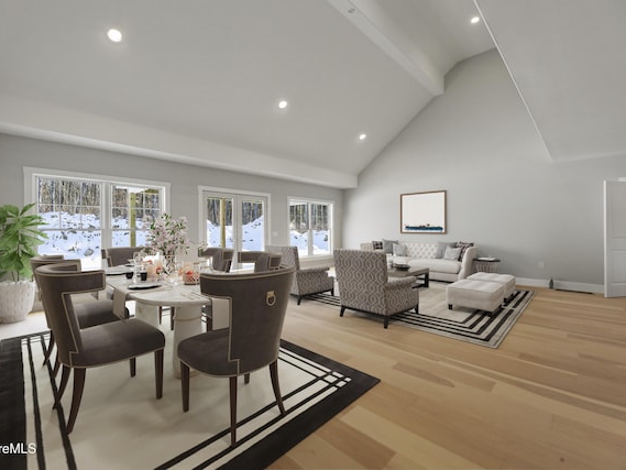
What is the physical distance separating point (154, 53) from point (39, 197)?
2.74 meters

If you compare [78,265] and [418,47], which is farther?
[418,47]

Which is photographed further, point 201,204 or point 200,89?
point 201,204

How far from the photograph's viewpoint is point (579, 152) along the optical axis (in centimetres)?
563

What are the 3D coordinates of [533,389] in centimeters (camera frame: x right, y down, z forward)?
(165, 116, 229)

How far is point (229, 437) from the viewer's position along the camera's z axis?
1.71 m

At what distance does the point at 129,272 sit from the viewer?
8.43 feet

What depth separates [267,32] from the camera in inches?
165

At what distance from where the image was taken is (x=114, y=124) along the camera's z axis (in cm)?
444

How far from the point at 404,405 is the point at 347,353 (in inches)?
34.6

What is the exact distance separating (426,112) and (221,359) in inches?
313

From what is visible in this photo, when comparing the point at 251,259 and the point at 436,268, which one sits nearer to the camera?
the point at 251,259

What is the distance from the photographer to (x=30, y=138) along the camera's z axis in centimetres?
413

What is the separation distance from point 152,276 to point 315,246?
677 centimetres

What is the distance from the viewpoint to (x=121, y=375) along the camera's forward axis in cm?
240

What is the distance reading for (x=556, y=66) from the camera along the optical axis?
4.06 metres

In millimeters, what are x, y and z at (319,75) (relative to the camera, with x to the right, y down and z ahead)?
(110, -2846, 5321)

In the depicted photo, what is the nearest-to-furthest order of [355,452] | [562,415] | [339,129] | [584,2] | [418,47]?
[355,452] < [562,415] < [584,2] < [418,47] < [339,129]

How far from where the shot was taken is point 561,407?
6.77 ft

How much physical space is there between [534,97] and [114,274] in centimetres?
609

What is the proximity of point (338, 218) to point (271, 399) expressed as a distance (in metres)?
7.66

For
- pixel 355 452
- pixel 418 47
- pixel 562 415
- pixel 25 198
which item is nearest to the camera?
pixel 355 452

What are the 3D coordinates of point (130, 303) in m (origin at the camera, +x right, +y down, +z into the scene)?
(-2.85, 1.06, 4.56)
